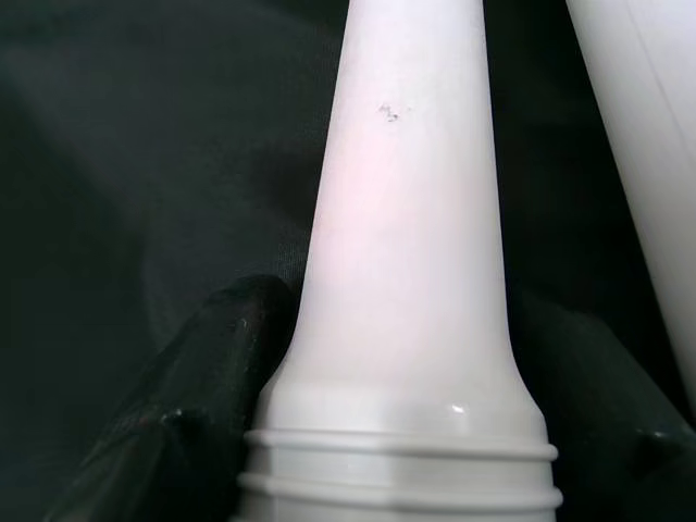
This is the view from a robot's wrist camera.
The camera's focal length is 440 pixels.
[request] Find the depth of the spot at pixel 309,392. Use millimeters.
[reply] Maybe 63 millimeters.
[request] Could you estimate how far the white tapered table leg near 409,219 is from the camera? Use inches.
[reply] About 3.0 inches.
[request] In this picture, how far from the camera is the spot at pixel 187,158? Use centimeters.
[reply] That's 12.9 centimeters.
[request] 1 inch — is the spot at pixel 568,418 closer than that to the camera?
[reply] no
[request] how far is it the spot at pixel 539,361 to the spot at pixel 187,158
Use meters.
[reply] Estimated: 0.107 meters.
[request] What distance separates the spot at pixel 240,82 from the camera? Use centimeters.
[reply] It's about 13.6 centimeters away.
